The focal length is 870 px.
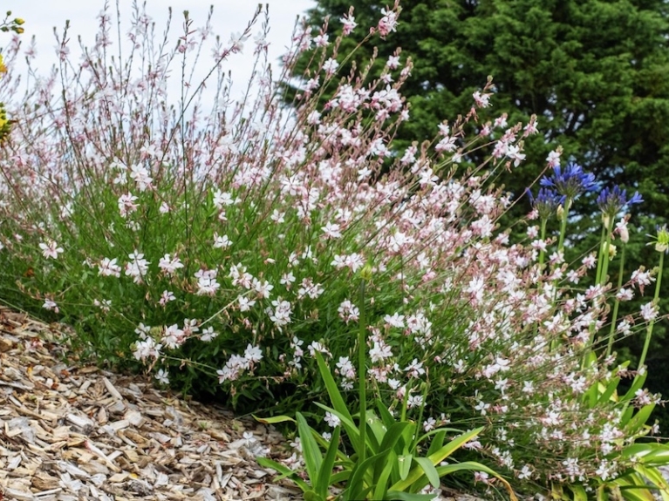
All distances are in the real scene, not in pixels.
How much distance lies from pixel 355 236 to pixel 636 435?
1.79 metres

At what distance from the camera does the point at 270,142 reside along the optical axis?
390 cm

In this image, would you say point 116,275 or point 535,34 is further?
point 535,34

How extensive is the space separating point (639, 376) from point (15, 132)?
4227 mm

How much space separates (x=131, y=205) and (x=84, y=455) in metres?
0.90

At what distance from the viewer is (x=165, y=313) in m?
3.43

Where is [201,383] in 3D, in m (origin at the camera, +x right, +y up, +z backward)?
(-0.55, -0.55, -3.59)

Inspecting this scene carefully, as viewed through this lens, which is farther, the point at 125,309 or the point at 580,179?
the point at 580,179

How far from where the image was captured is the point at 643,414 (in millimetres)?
4595

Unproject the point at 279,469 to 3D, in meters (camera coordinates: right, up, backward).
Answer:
(-0.20, -0.80, -3.18)

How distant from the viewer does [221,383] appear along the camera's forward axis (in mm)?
3480

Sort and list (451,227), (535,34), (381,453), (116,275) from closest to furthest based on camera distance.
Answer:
(381,453), (116,275), (451,227), (535,34)

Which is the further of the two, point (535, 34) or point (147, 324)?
point (535, 34)

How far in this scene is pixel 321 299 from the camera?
340 cm

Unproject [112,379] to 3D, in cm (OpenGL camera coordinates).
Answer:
(-92, -54, -362)

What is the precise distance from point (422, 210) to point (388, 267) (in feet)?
1.03

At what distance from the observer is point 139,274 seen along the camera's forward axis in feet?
10.5

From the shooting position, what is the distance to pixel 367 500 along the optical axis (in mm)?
3004

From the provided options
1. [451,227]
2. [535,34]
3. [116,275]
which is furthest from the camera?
[535,34]

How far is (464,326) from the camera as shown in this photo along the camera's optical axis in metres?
3.61

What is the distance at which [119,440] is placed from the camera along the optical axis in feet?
10.6

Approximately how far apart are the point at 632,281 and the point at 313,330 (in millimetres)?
1443

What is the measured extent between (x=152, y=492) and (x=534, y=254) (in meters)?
2.19
